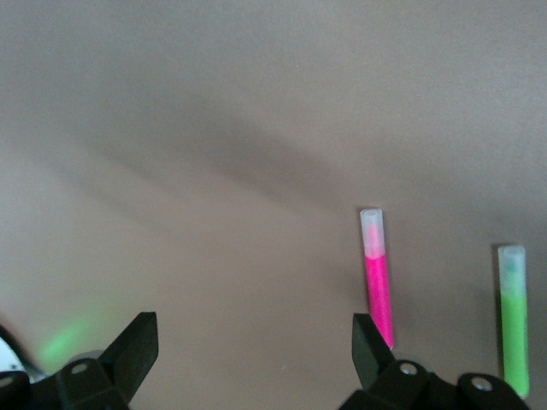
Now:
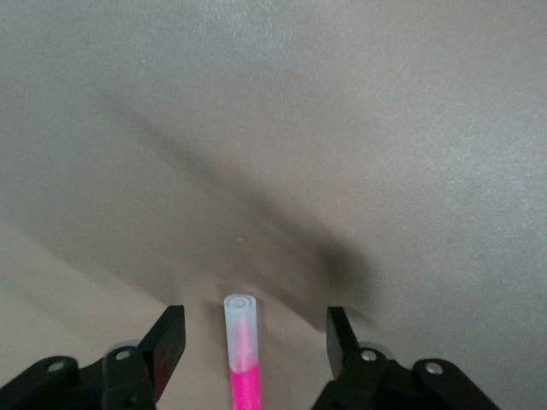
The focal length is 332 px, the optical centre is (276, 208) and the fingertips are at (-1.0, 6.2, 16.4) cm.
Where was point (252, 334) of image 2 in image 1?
[380, 234]
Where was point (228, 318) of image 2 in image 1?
[363, 223]
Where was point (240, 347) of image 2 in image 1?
[373, 242]
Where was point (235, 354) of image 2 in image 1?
[369, 246]
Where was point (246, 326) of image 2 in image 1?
[379, 231]
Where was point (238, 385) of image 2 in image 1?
[373, 268]
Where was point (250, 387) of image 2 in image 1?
[381, 270]
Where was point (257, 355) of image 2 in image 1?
[384, 248]
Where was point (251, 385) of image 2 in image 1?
[382, 269]
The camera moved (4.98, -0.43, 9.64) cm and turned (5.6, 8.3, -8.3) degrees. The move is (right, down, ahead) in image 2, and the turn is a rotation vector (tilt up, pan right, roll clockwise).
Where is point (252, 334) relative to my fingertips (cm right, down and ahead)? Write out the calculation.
In image 1: (380, 234)
Lens distortion: small
Corrected for the turn = (380, 234) rotated by (-5.6, -8.3, 8.3) degrees = (323, 277)
Disparity in x = 323 - 252 = 71 px
Pixels from centre = 323 - 276 = 47 px
Depth = (focal length × move right - pixels from centre × move ahead) / disparity = (332 × 4.98 - 47 × 9.64) / 71 = (1653.36 - 453.08) / 71 = 1200.28 / 71 = 16.9 cm
Right of the camera = (x - centre x) × depth / focal length = (252 - 276) × 16.9 / 332 = -1.2 cm
Down from the camera = (y - centre y) × depth / focal length = (334 - 208) × 16.9 / 332 = 6.4 cm
From the fingertips = (right, down, depth) - fingertips = (-1.2, 6.4, 16.9) - (-1.0, 6.2, 16.4) = (-0.2, 0.2, 0.5) cm
If I closed now, would that point be between the fingertips? yes
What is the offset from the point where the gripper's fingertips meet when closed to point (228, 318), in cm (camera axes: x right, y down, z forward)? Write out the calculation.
In image 1: (363, 223)
Lens distortion: small
Corrected for the turn = (363, 223) rotated by (-5.6, -8.3, 8.3) degrees = (309, 264)
Disparity in x = 309 - 228 = 81 px
Pixels from centre = 309 - 276 = 33 px
Depth = (focal length × move right - pixels from centre × move ahead) / disparity = (332 × 4.98 - 33 × 9.64) / 81 = (1653.36 - 318.12) / 81 = 1335.24 / 81 = 16.5 cm
Right of the camera = (x - centre x) × depth / focal length = (228 - 276) × 16.5 / 332 = -2.4 cm
Down from the camera = (y - centre y) × depth / focal length = (318 - 208) × 16.5 / 332 = 5.5 cm
From the fingertips = (right, down, depth) - fingertips = (-2.4, 5.5, 16.5) - (-1.0, 6.2, 16.4) = (-1.4, -0.7, 0.1) cm
If I closed now, would that point be between the fingertips? yes
